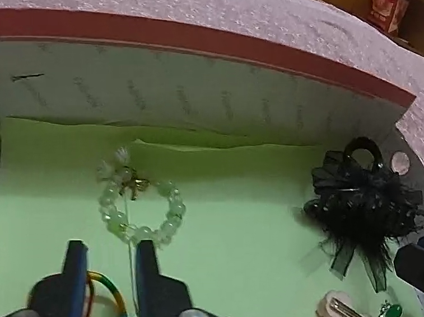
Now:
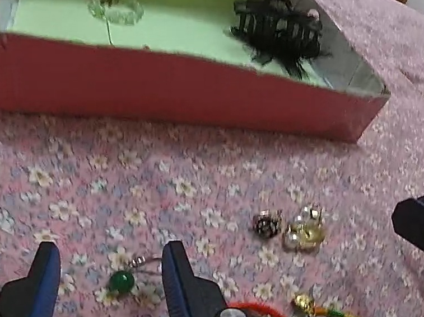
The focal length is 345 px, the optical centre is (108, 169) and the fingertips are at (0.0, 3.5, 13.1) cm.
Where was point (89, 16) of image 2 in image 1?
[103, 228]
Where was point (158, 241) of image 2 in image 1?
out of view
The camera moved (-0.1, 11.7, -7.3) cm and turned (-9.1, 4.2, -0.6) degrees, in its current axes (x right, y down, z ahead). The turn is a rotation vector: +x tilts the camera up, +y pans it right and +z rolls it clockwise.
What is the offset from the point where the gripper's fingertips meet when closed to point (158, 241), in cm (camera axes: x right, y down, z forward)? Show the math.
Same point in image 1: out of view, so can't triangulate
Depth ≈ 14.3 cm
Right of the camera = (x - centre x) * depth / focal length = (158 - 108) * 14.3 / 345 = 2.1 cm
Down from the camera = (y - centre y) * depth / focal length = (241 - 169) * 14.3 / 345 = 3.0 cm
Offset = (right, down, depth) - fingertips = (2.1, 3.0, 14.3) - (0.0, 3.5, 13.1) = (2.1, -0.5, 1.2) cm
Between the fingers? maybe
